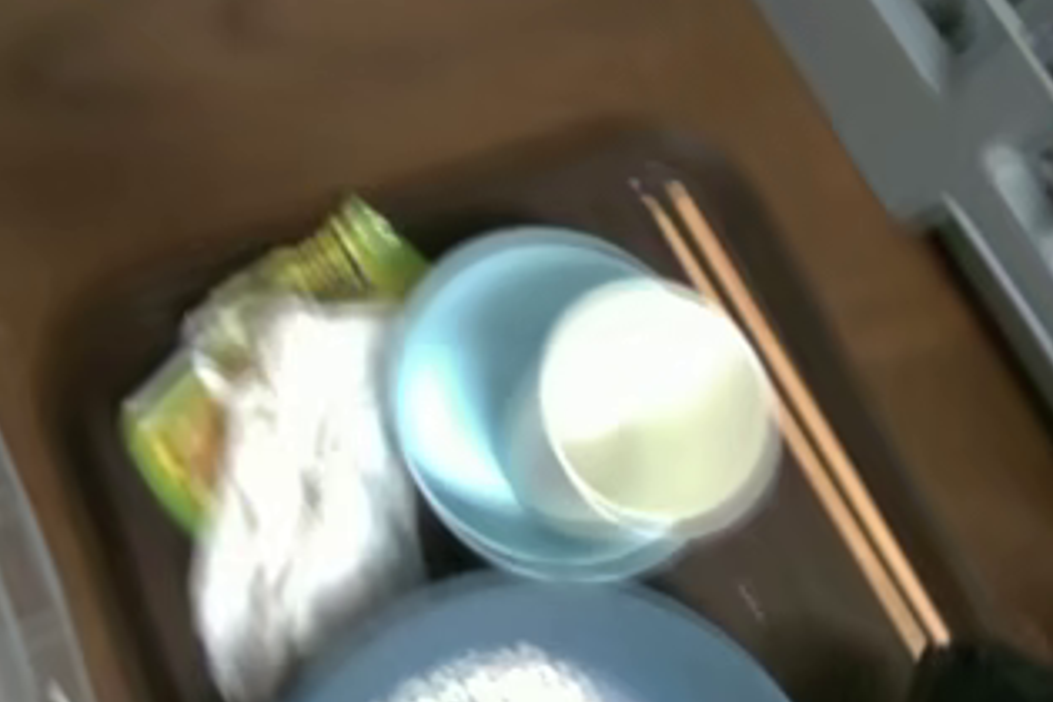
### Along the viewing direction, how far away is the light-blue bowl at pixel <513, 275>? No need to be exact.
Approx. 40 cm.

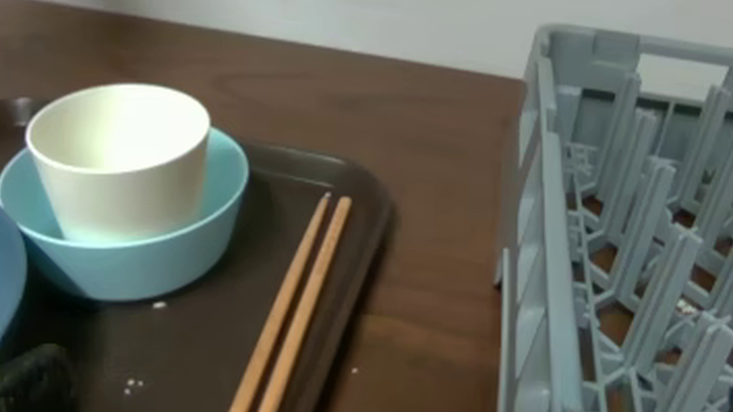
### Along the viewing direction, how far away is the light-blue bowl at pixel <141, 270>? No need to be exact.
Approx. 31 cm.

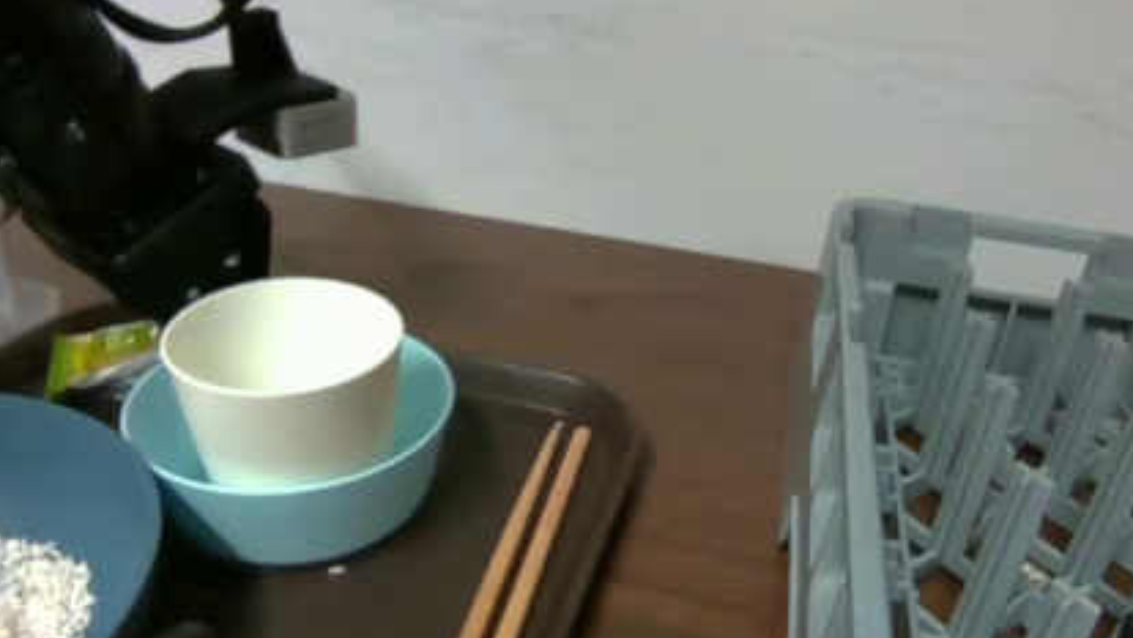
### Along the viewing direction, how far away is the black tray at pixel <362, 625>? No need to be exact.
Approx. 30 cm.

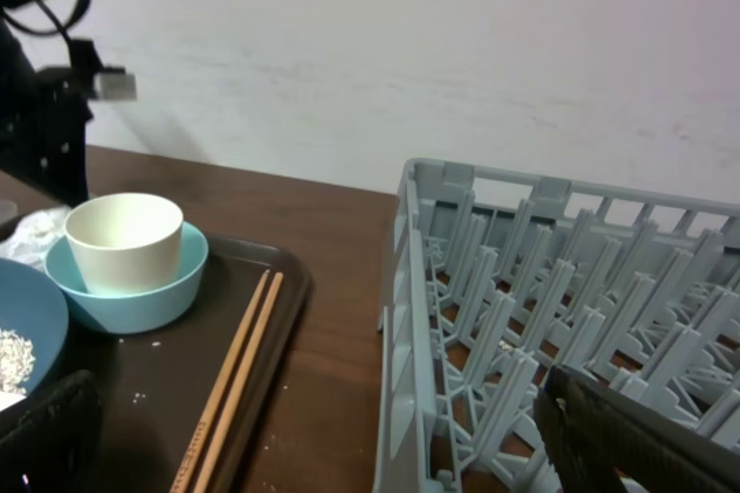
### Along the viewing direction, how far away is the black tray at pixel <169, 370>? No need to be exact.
Approx. 31 cm.

